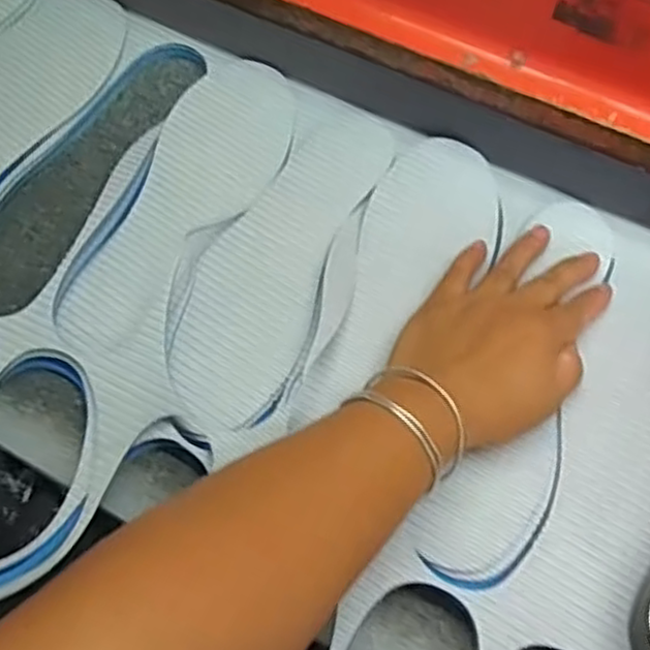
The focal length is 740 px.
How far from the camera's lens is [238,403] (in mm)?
428

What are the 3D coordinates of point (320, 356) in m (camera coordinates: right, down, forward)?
(-0.002, 0.018, 0.429)

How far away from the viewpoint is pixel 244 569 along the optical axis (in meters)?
0.280

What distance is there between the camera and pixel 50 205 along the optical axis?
49.9 cm

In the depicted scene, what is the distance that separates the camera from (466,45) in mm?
447

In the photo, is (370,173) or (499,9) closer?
(499,9)

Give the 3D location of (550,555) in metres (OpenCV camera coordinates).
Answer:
(0.120, 0.122, 0.389)

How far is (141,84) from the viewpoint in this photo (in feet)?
1.821

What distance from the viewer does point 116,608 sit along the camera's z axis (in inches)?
9.70

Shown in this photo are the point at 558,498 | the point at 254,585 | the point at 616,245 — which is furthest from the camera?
the point at 616,245

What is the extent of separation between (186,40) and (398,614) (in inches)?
17.12

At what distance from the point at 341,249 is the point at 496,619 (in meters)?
0.230

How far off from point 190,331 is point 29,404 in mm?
104

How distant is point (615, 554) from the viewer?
0.387 meters

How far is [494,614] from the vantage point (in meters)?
0.371

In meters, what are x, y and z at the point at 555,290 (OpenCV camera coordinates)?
(0.138, -0.020, 0.438)

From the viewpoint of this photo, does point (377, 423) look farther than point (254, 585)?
Yes

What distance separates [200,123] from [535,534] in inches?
13.57

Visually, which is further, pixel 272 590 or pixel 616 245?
pixel 616 245

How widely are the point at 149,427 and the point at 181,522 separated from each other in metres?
0.135

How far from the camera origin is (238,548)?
28.3cm

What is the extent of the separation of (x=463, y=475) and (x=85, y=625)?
9.06 inches

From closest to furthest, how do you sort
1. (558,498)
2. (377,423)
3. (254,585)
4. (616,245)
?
(254,585) < (377,423) < (558,498) < (616,245)
